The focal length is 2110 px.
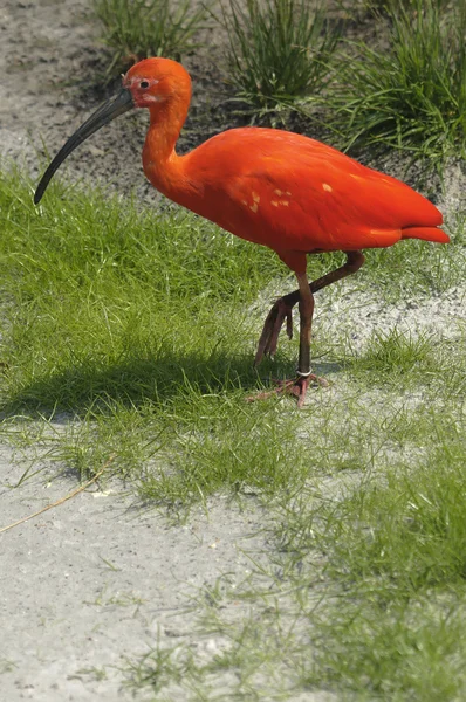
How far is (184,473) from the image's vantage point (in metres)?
7.77

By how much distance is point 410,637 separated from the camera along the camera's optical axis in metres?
5.75

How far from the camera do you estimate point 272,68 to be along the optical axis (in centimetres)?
1234

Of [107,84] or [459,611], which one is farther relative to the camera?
[107,84]

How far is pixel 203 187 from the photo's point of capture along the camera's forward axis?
7.98 metres

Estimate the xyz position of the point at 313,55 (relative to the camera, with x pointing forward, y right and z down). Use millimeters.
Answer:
(12617, 479, -1767)

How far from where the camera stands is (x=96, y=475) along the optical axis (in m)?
7.89

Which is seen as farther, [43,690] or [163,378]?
[163,378]

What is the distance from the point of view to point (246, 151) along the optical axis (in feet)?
26.3

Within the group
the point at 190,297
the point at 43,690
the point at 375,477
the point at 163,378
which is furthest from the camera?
the point at 190,297

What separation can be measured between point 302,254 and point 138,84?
917 millimetres

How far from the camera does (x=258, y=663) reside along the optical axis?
583cm

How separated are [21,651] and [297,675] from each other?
89 cm

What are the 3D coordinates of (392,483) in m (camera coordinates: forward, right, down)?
(7.15, 0.54, 0.45)

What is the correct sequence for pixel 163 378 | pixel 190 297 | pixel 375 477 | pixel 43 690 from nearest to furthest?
1. pixel 43 690
2. pixel 375 477
3. pixel 163 378
4. pixel 190 297

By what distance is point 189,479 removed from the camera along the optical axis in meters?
7.65

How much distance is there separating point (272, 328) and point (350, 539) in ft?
7.71

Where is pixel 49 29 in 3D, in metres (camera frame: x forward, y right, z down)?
(14.66, -1.27, -2.23)

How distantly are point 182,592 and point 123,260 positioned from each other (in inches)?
180

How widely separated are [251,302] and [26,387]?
5.82ft

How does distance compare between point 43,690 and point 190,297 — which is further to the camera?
point 190,297

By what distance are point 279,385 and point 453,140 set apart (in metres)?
3.11

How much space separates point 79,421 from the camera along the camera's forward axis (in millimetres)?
8680
